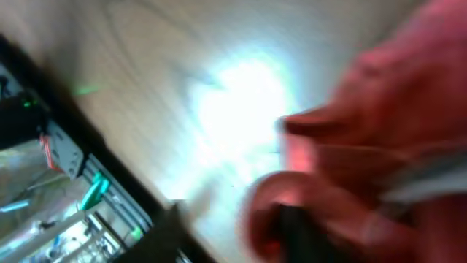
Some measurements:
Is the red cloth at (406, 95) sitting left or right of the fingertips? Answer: Confirmed: right.
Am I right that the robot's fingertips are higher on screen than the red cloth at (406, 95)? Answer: No.
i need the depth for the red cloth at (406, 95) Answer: Roughly 11.4 cm.
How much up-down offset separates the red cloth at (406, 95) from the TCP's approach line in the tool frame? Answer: Roughly 3.9 cm up.
